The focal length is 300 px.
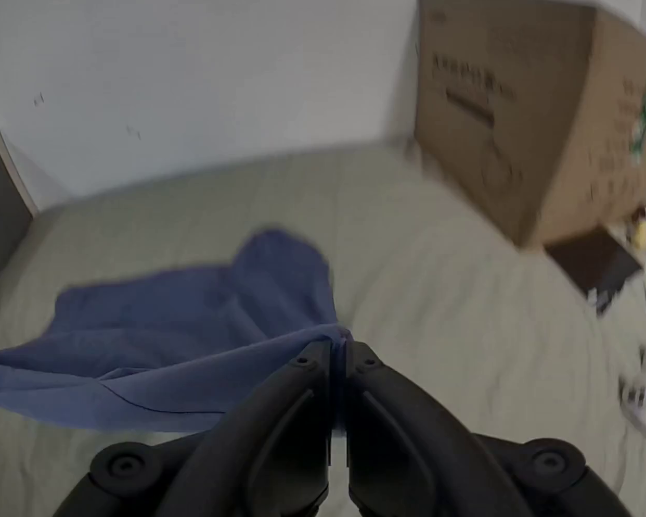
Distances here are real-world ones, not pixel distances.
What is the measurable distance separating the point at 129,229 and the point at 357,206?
1.883ft

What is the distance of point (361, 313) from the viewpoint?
1.480 feet

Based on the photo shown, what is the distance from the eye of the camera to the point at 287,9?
565 mm

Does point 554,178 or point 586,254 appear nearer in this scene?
point 554,178

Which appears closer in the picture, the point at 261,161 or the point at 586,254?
the point at 586,254

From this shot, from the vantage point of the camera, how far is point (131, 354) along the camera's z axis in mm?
396

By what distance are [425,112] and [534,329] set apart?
0.652m

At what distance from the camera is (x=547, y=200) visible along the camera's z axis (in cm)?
39.1

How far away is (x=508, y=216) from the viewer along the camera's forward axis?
506 mm

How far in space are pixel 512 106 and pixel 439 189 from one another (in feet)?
0.948

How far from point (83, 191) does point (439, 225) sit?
3.670 ft

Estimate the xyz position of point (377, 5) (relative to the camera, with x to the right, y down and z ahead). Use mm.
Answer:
(140, -663, 581)

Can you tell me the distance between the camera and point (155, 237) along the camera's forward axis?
2.041 feet

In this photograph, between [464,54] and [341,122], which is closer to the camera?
[464,54]

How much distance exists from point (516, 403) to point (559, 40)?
52.0 centimetres

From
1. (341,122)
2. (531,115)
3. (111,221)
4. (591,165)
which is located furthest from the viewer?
(341,122)

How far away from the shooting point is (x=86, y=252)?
607 mm

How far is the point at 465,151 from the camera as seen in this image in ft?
1.983

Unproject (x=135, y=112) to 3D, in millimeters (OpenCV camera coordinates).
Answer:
(-552, -403, 676)

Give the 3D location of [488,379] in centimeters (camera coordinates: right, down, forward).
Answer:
(22.4, 17.4, 35.0)

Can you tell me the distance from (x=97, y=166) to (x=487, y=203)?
112.9 centimetres

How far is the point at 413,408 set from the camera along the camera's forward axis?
0.070 metres

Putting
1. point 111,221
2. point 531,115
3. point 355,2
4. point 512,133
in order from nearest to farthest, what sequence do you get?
point 531,115 < point 512,133 < point 355,2 < point 111,221
